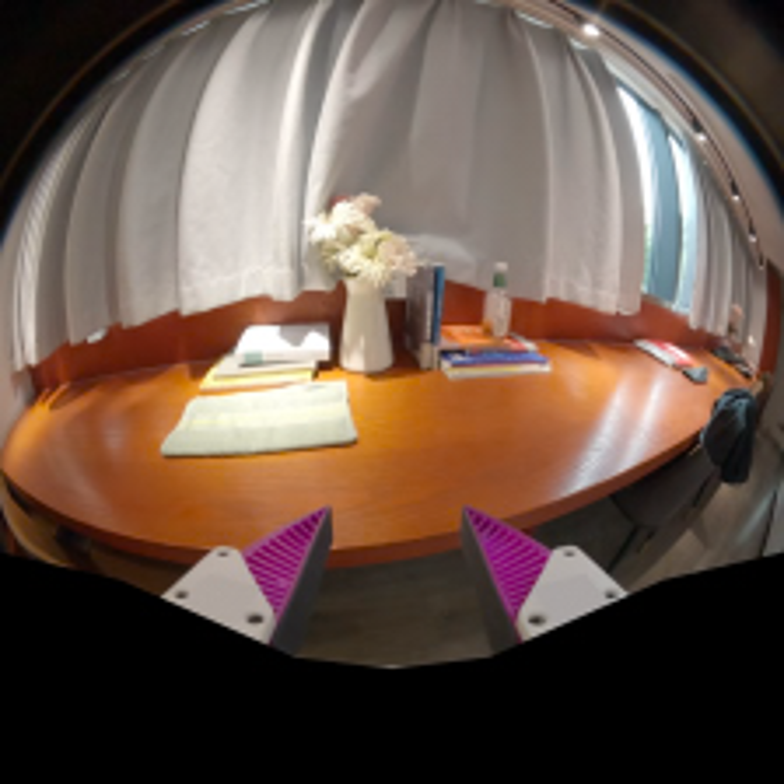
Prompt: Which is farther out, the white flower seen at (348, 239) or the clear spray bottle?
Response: The clear spray bottle

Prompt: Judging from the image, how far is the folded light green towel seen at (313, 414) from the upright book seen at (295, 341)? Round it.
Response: 24cm

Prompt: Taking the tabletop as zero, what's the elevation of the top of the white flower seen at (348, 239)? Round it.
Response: 37cm

